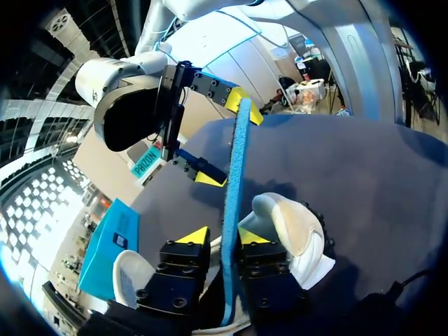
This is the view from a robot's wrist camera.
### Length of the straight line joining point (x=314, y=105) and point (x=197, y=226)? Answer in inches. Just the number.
82.4

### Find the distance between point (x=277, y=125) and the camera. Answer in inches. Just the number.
14.9

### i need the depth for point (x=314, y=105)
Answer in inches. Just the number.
62.7

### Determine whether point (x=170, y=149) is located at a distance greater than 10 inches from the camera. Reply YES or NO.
NO

